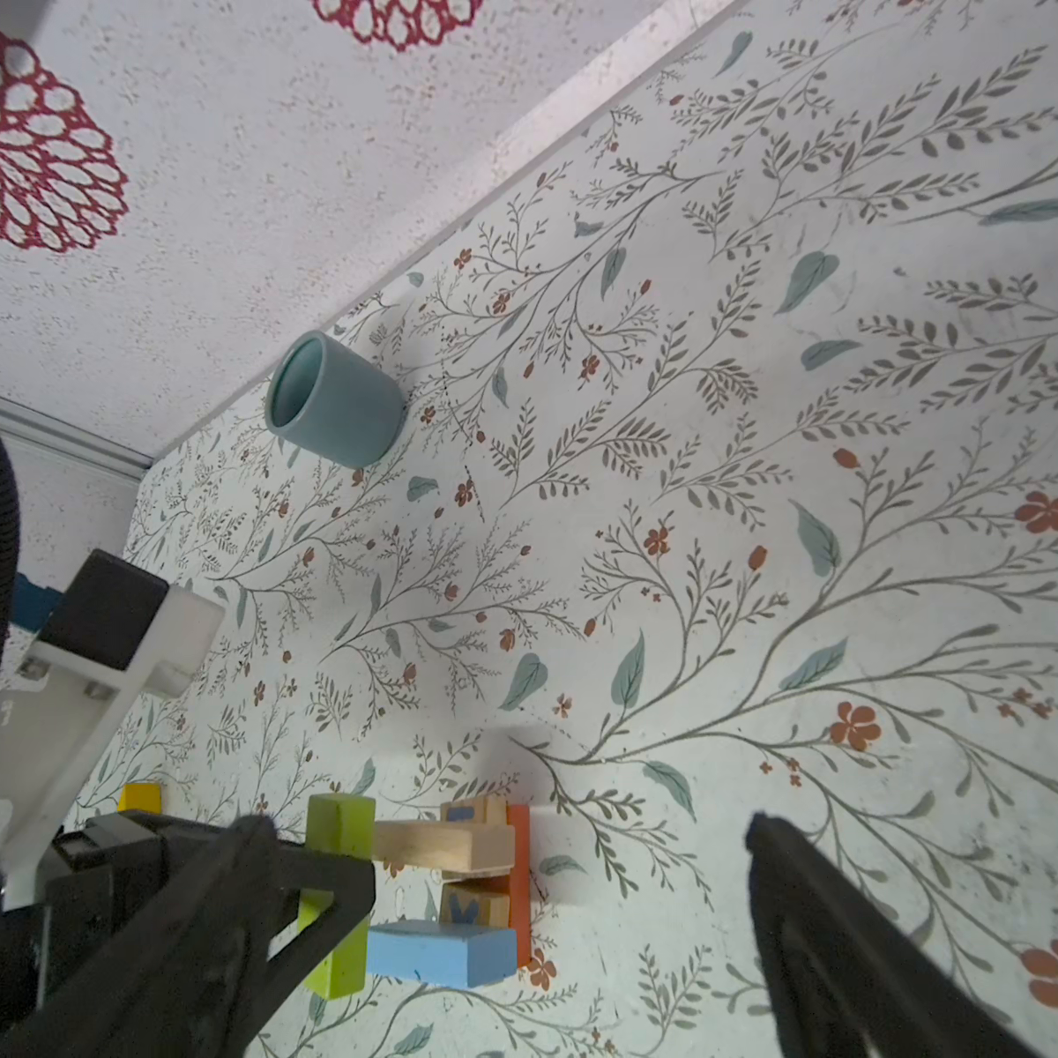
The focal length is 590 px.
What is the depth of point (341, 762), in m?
0.378
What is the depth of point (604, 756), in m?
0.267
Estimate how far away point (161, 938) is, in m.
0.067
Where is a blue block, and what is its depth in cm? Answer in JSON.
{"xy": [458, 957], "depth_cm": 21.6}
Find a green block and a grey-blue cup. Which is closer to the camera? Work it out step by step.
Green block: pixel (339, 813), depth ~ 23.1 cm
Grey-blue cup: pixel (334, 402), depth ~ 40.4 cm
Depths: 23.1 < 40.4
Closer to the camera: green block
